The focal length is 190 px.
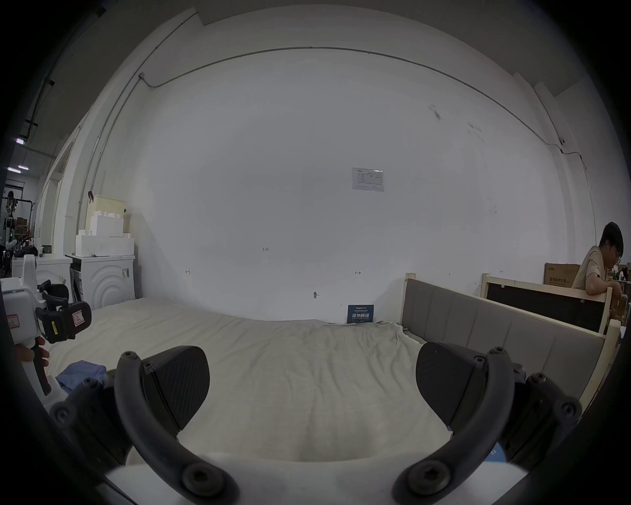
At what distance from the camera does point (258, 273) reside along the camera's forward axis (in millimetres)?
1215

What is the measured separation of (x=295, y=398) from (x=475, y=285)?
160.0 centimetres

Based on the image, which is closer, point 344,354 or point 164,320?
point 344,354

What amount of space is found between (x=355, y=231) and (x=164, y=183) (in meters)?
1.669

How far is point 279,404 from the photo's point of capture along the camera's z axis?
1.408ft

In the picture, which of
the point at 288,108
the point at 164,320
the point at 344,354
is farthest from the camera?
the point at 288,108

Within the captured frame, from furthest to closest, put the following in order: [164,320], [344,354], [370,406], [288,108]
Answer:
[288,108]
[164,320]
[344,354]
[370,406]

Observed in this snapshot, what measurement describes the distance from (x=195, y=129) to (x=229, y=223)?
3.361ft

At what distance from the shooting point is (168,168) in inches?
48.01

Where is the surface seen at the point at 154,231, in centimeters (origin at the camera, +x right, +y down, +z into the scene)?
(-141.0, -18.5, 123.0)

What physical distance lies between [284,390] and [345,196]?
44.46 inches

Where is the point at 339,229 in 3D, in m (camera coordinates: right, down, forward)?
(0.154, -0.154, 1.211)

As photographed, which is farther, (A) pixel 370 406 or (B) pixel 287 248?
(B) pixel 287 248

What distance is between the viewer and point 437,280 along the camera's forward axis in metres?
1.196

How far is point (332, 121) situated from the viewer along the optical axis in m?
1.202

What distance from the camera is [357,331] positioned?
39.51 inches

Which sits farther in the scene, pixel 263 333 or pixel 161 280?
pixel 161 280

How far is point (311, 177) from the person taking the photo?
47.61 inches

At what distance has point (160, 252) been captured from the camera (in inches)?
48.39

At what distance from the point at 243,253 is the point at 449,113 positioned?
2.291 m

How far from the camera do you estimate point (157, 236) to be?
1.229m

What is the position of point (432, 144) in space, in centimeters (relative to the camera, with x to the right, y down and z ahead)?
(97.3, -90.9, 119.0)

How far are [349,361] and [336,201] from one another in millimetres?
955
